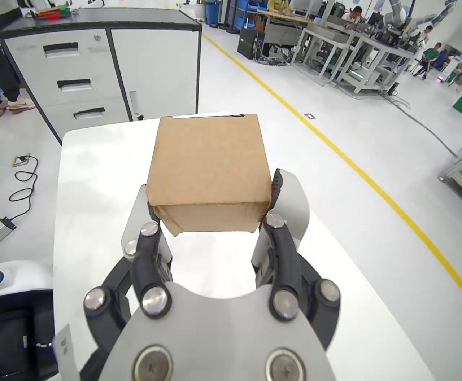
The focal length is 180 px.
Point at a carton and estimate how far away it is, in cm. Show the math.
Position in the image: (209, 170)
Edges: (148, 176), (269, 173)
Apparent size = sqrt((269 - 148)^2 + (176 - 173)^2) = 121 px
Physical size ≈ 7.3 cm
Depth = focal length * physical size / apparent size = 180 * 7.3 / 121 = 10.9 cm
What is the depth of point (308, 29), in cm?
288.1
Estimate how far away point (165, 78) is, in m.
0.819
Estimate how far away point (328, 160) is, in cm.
168.8
